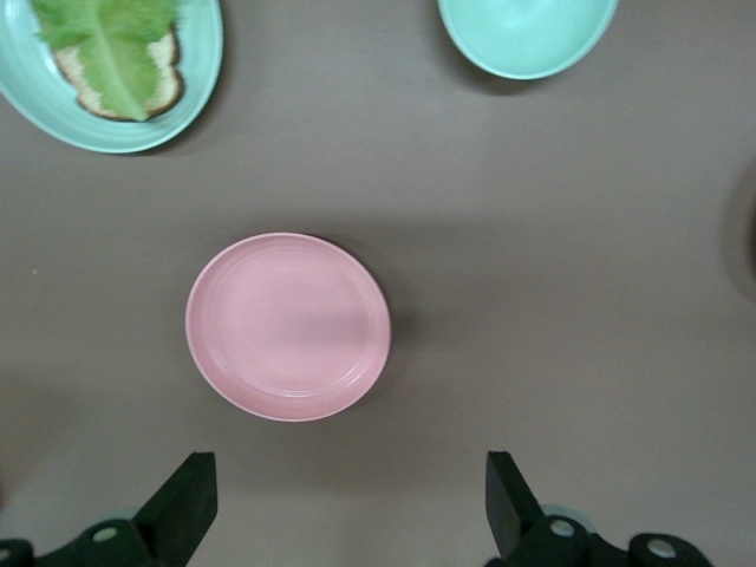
To line the gripper up with the green bowl seen at [523, 40], it should move 129 mm to the right and 251 mm up.
The remaining forward travel before the fingers are even with the pink plate seen at [289, 327] is 304 mm.
The arm brings its fingertips to the blue plate seen at [32, 83] by translating the gripper 288 mm to the left, 217 mm up and 242 mm forward.
The side offset from the fingertips to the pink plate seen at [289, 327] works out to 84 mm to the left.
The forward distance from the fingertips along the approach axis to the green bowl seen at [523, 40] is 241 mm.
